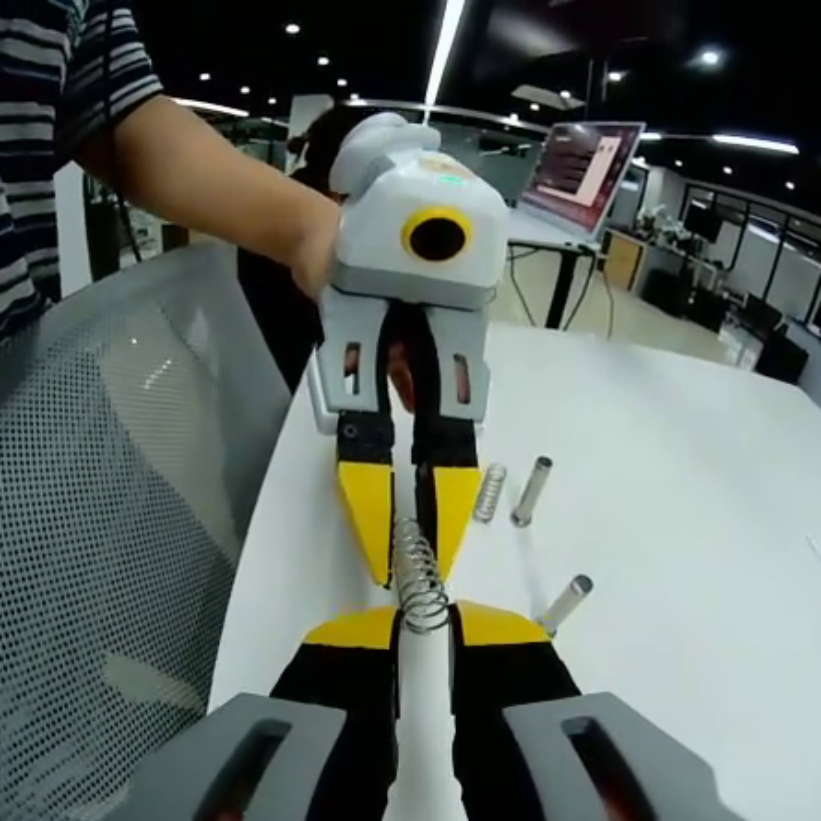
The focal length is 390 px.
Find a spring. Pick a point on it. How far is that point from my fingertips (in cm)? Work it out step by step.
Where the fingertips would meet: pixel (423, 617), depth ≈ 12.5 cm
Spring: pixel (423, 598), depth ≈ 12.3 cm
Ahead = object depth - fingertip depth = 12.3 - 12.5 = -0.2 cm
Right of the fingertips ≈ 0.0 cm
Down from the fingertips ≈ -0.8 cm
Straight-line distance = √(ahead² + right² + down²) = √((-0.2)² + 0.0² + (-0.8)²) = 0.8 cm
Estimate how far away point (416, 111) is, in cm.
399.6
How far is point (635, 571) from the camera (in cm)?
24.6
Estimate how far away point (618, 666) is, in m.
0.186
